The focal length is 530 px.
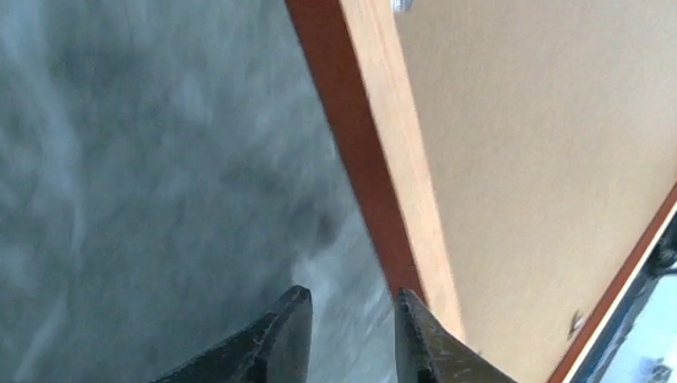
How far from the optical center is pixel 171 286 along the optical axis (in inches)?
4.89

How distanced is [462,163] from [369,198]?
5.2cm

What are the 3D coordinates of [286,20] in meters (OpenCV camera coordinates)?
(-0.012, -0.039, 0.126)

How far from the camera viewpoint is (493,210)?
21.8 centimetres

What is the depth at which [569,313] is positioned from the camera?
33.6 centimetres

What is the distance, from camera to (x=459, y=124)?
7.20 inches

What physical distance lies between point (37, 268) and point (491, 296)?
19.2 cm

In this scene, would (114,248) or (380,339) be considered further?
(380,339)

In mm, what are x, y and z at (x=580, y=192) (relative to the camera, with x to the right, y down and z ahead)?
(133, 0, 282)

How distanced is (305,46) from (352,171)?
39 mm

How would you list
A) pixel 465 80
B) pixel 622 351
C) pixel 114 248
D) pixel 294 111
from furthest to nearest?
pixel 622 351 > pixel 465 80 > pixel 294 111 > pixel 114 248

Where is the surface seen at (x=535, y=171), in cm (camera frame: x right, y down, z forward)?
(8.9, -0.9, 23.5)

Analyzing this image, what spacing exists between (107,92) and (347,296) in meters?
0.10

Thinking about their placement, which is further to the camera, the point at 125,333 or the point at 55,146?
the point at 125,333

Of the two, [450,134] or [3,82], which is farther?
[450,134]

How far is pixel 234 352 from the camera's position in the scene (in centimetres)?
9.3

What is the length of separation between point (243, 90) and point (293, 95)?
0.049 ft

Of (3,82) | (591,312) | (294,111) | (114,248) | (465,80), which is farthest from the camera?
(591,312)

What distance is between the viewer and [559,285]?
303 mm

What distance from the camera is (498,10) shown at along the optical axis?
0.18 metres

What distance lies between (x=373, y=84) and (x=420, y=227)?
0.05 m

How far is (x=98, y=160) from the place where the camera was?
0.10m

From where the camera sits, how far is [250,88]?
125mm
